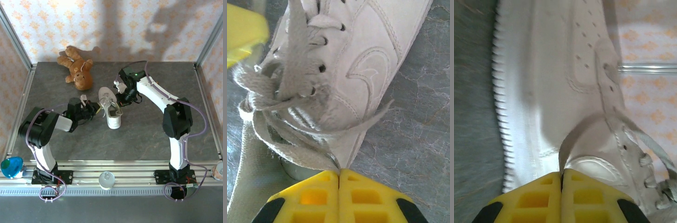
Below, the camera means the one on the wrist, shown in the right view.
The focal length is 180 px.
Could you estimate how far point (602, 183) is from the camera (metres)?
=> Close to 0.075 m.
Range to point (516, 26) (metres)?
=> Around 0.119 m.
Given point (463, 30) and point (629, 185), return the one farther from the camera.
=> My answer is point (629, 185).
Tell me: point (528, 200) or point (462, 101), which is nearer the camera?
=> Going with point (528, 200).
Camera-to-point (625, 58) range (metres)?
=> Point (625, 58) sits about 0.747 m away.
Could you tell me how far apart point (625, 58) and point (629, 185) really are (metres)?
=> roughly 0.709 m
